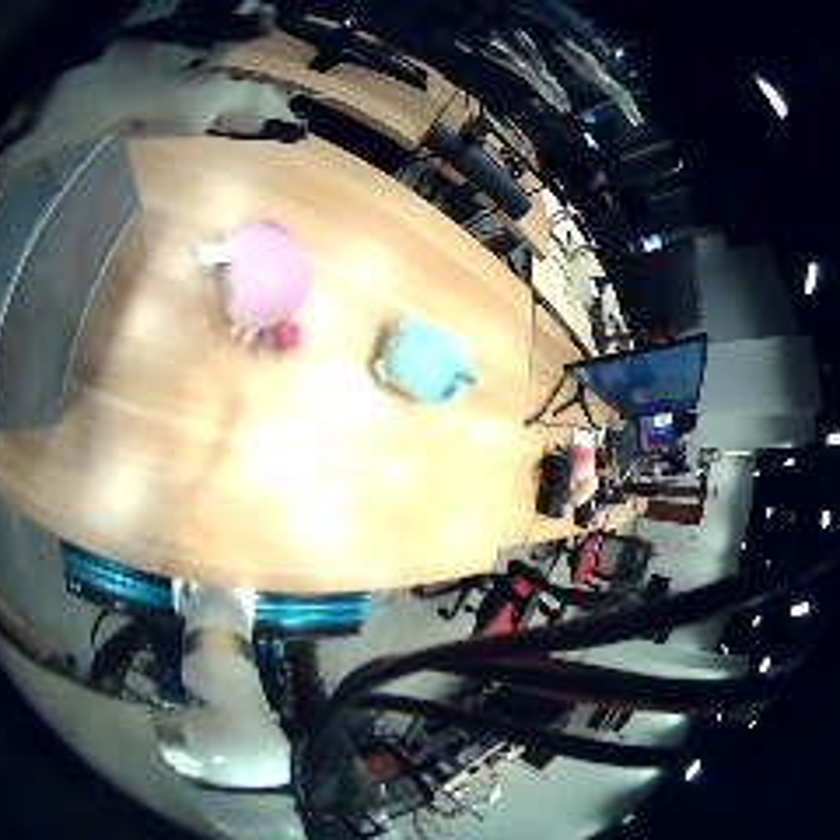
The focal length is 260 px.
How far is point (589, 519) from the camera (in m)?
0.81
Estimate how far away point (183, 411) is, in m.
0.26
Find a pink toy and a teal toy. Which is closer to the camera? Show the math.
Pink toy: pixel (260, 271), depth ≈ 23.8 cm
Teal toy: pixel (428, 355), depth ≈ 35.5 cm
Comparison: 23.8 < 35.5
Answer: pink toy
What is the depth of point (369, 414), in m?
0.39
